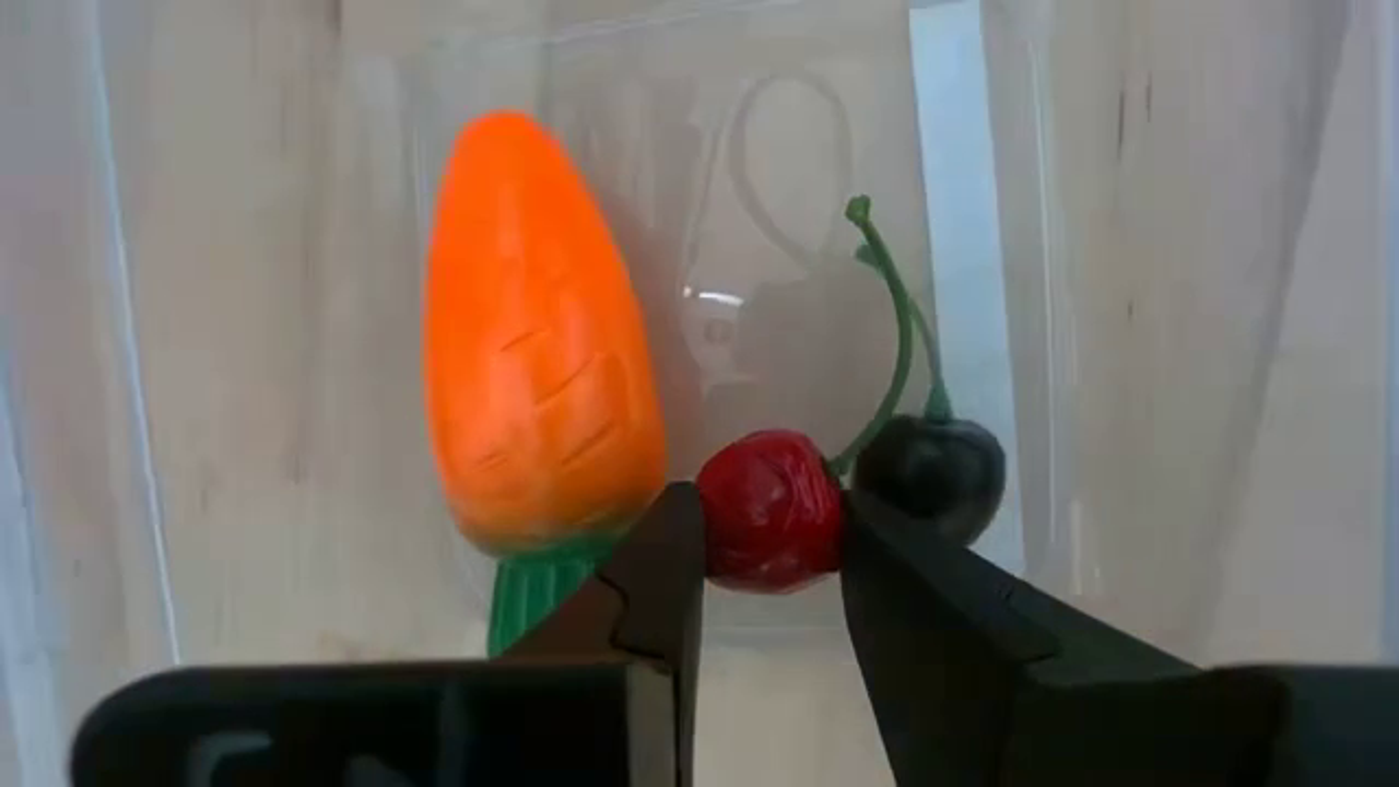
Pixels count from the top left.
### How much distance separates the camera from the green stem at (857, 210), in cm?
about 12.9 centimeters

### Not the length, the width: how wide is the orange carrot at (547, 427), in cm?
about 3.2 centimeters

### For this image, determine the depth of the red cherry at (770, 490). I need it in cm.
about 10.1 centimeters

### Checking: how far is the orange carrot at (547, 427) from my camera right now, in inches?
about 4.0 inches

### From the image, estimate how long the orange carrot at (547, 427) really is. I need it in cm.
about 6.6 centimeters

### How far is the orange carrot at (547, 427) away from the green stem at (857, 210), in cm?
about 7.0 centimeters

